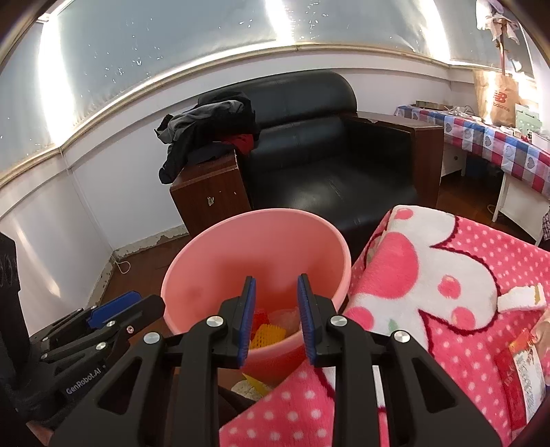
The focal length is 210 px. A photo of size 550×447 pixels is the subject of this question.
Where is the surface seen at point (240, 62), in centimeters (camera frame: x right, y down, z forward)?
(-18.5, -86.2, 85.6)

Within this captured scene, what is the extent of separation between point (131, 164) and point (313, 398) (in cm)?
138.1

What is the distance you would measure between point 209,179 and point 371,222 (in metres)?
0.46

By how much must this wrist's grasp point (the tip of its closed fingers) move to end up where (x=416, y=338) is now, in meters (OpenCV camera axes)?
(0.125, 0.064, 0.010)

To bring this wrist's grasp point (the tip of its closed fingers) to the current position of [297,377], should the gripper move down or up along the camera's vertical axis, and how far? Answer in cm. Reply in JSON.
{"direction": "down", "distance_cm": 8.3}

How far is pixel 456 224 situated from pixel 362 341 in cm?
27.2

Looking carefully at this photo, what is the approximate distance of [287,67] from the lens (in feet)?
3.02

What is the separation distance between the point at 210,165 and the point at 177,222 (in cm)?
95.2

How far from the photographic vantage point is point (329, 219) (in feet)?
1.94

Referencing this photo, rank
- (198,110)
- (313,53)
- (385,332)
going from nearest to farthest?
1. (385,332)
2. (198,110)
3. (313,53)

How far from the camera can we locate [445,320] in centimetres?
13.9

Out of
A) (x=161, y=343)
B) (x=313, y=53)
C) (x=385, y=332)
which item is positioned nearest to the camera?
(x=161, y=343)

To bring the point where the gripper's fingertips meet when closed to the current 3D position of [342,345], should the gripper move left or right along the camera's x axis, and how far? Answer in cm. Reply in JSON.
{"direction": "right", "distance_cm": 2.3}

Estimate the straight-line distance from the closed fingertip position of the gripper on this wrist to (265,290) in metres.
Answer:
0.26

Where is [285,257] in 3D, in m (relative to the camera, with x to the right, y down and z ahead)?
(0.016, 0.050, 0.338)

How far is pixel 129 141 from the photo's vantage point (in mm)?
951

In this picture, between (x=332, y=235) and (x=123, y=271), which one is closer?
(x=332, y=235)

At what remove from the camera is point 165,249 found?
50.31 inches

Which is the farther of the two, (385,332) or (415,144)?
(415,144)

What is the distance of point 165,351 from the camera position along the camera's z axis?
2.43 inches

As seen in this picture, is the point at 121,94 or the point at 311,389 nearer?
the point at 311,389

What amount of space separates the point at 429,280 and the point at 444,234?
0.08 metres

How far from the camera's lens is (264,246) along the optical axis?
0.33 meters

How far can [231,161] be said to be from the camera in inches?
20.03

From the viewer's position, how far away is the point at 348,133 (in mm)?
895

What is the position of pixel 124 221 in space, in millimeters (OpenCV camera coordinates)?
(-1054, -36, 1206)

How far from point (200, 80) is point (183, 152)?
23.37 inches
